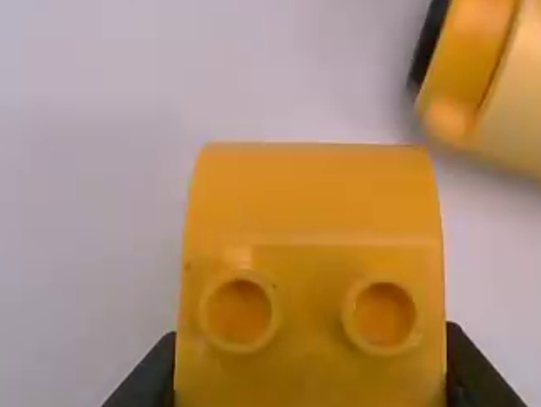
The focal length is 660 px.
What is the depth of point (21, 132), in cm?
14.9
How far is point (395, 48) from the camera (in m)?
0.155
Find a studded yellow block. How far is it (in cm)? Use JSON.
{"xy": [312, 335], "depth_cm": 7.7}
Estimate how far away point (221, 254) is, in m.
0.079
